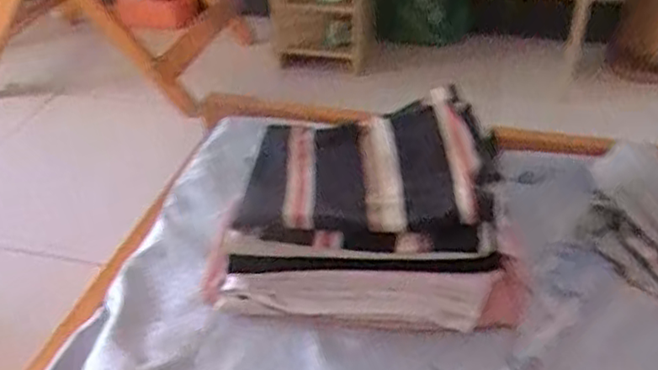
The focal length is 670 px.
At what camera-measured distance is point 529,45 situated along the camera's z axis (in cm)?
223.9

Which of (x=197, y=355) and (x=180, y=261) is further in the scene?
(x=180, y=261)

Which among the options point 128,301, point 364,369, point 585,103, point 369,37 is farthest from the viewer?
point 369,37

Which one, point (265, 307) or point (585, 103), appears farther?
point (585, 103)

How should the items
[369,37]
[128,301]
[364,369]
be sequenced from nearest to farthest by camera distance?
[364,369]
[128,301]
[369,37]

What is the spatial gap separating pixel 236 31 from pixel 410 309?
5.392ft

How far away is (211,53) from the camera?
2197mm

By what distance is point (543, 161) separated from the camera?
2.858 feet

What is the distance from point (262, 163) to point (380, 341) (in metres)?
0.250

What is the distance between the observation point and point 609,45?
179.3cm

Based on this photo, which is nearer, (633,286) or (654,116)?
(633,286)

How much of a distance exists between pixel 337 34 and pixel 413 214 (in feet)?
5.441

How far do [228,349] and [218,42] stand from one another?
64.11 inches

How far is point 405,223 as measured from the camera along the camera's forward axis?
0.662 metres

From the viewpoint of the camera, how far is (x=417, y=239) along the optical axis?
64.7 centimetres

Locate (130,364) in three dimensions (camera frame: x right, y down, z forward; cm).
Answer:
(-20.8, 18.8, 70.2)

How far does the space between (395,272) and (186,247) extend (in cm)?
28.5

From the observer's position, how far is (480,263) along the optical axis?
65.9 centimetres

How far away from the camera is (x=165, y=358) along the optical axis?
701 millimetres

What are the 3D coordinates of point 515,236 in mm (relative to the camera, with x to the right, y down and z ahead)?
(215, 60, 776)

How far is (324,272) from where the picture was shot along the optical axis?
0.681 metres

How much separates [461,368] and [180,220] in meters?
0.423

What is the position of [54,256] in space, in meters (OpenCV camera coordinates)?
(-0.618, 0.160, 1.513)
